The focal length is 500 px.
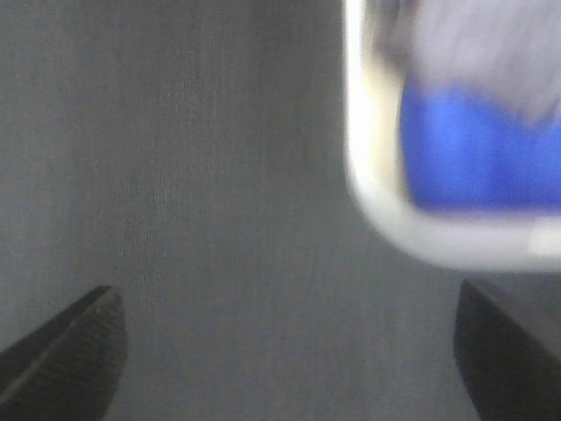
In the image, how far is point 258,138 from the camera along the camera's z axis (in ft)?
1.35

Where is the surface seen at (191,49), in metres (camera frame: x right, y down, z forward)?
(-0.076, -0.137, 0.420)

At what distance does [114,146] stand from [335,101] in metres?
0.19

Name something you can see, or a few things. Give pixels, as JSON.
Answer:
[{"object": "grey cloth", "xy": [497, 38]}, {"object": "blue cloth", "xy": [497, 158]}]

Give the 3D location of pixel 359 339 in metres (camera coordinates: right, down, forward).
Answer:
(0.063, 0.102, 0.399)

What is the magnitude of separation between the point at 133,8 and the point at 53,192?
17.0 cm

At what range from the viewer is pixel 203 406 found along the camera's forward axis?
409 mm

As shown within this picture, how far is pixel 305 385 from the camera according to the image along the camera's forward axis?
0.40m

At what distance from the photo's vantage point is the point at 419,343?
1.295 feet

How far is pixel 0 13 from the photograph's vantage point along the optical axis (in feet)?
1.43

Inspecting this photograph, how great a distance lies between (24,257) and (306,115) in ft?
0.87

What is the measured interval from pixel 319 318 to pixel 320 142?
143mm

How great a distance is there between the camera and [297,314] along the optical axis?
40.4 cm

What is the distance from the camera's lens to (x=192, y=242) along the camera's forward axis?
1.357ft

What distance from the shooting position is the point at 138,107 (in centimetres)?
42.2
